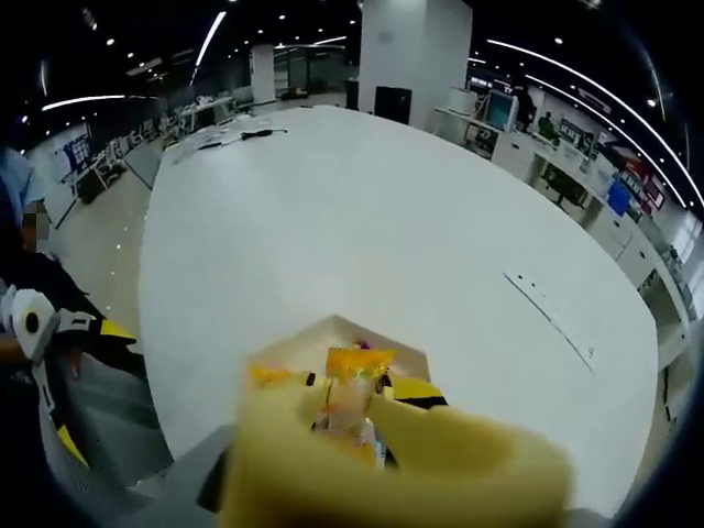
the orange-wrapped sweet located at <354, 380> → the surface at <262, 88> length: 6889mm
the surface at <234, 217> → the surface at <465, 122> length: 3127mm
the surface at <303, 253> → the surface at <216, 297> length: 154mm
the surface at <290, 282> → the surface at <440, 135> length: 2777mm
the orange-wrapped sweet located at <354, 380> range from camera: 112mm
